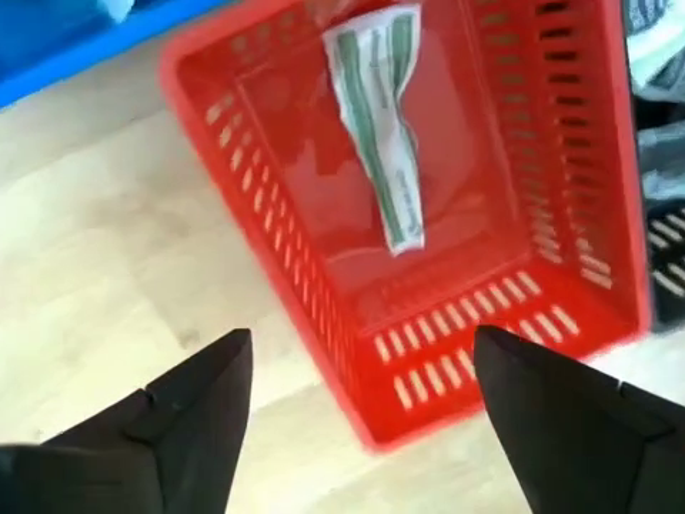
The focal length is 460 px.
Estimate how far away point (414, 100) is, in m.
0.171
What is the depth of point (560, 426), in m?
0.073
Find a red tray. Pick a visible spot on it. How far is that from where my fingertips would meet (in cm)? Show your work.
Where the fingertips would meet: pixel (360, 342), depth ≈ 11.0 cm
Red tray: pixel (286, 271), depth ≈ 14.0 cm
Ahead = object depth - fingertip depth = 14.0 - 11.0 = 3.0 cm
Right of the fingertips ≈ -2.0 cm
Down from the fingertips ≈ -1.6 cm
Total distance = √(ahead² + right² + down²) = √(3.0² + (-2.0)² + (-1.6)²) = 3.9 cm
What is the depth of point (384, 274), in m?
0.201
